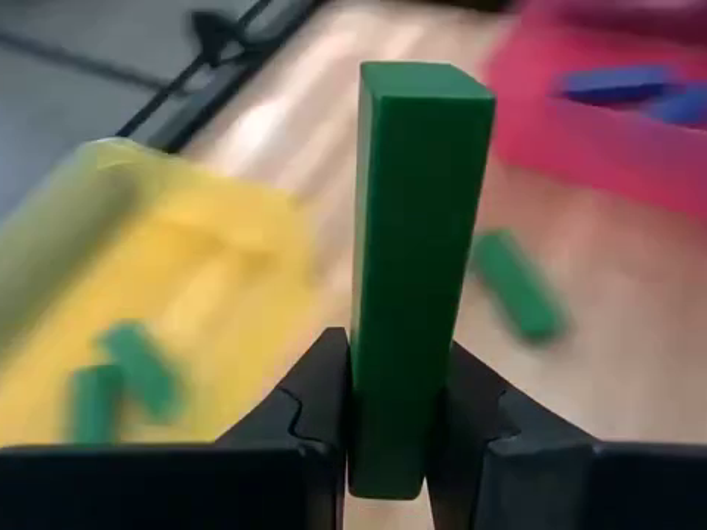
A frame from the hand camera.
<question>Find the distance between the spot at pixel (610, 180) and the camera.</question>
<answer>It's 31.5 cm away.</answer>
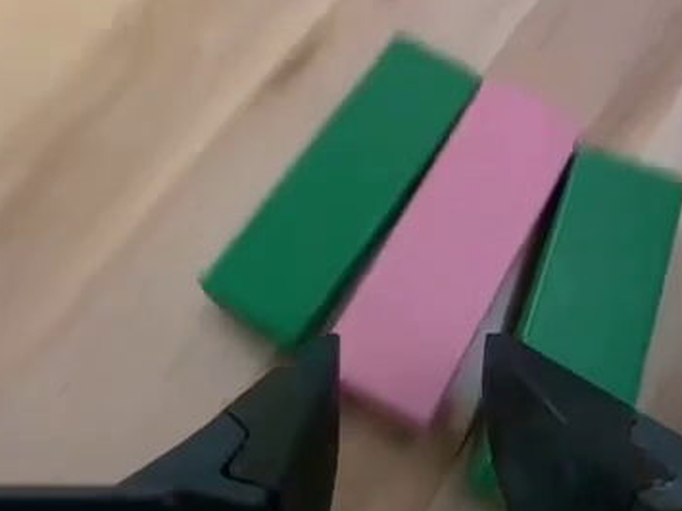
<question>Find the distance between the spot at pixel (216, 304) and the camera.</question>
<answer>It's 14.1 cm away.</answer>
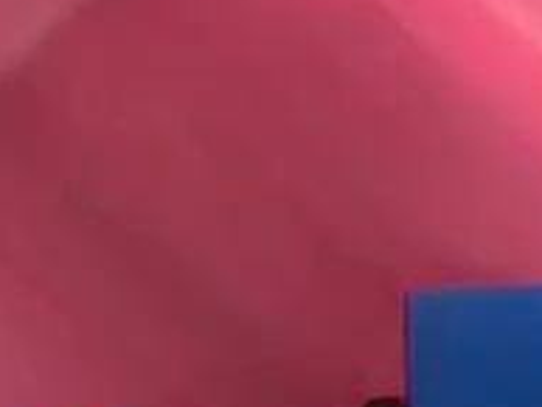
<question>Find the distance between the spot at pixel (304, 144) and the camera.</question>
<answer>It's 13.7 cm away.</answer>
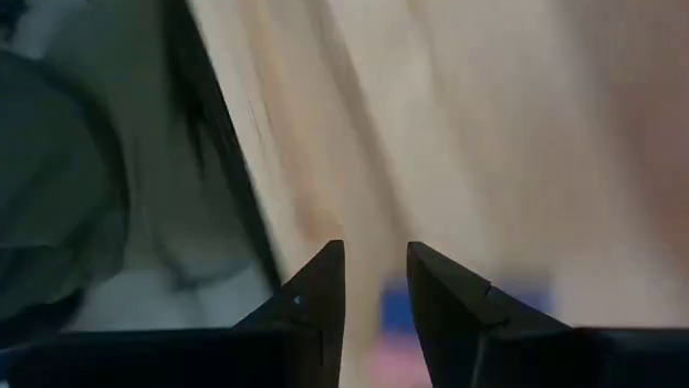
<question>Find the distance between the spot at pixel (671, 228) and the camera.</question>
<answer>It's 12.6 cm away.</answer>
